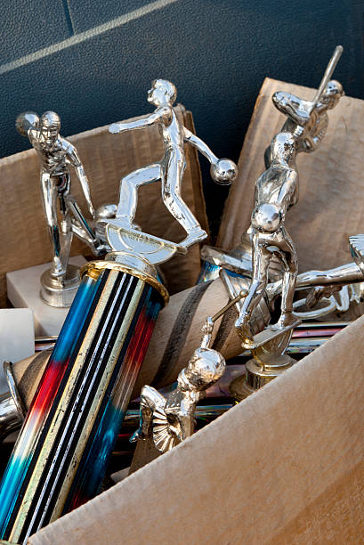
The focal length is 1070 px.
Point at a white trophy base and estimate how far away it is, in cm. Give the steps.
Pixel: (33, 298)
Endpoints: (26, 269), (52, 334)
Span in pixels = sqrt((52 - 26)^2 + (334 - 269)^2) = 70 px
Real span: about 5.5 cm
Distance = focal length * real span / span in pixels = 1070 * 5.5 / 70 = 84.1 cm
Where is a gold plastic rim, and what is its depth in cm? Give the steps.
Pixel: (123, 268)
Endpoints: (84, 264), (165, 288)
Span in pixels = sqrt((165 - 84)^2 + (288 - 264)^2) = 84 px
Real span: about 5.6 cm
Distance = focal length * real span / span in pixels = 1070 * 5.6 / 84 = 71.3 cm
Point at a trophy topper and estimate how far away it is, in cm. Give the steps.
Pixel: (296, 142)
Endpoints: (211, 279), (341, 47)
Span in pixels = sqrt((341 - 211)^2 + (279 - 47)^2) = 266 px
Real span: about 20.1 cm
Distance = focal length * real span / span in pixels = 1070 * 20.1 / 266 = 80.9 cm
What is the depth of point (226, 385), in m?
0.761
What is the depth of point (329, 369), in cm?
62.1
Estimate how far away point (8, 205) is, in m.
0.831
